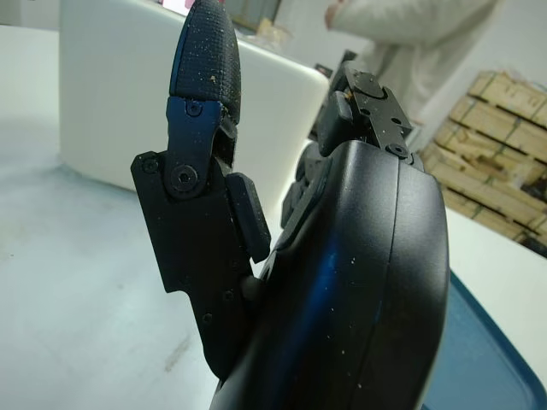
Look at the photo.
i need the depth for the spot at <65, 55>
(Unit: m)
0.187 m
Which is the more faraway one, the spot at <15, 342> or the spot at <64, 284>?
The spot at <64, 284>
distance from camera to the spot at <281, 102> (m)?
0.201 m
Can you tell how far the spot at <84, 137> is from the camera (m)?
0.221 m
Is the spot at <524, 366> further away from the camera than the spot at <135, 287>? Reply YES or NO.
YES
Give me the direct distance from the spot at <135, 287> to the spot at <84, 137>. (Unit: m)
0.138 m
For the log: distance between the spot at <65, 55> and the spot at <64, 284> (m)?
0.166 m
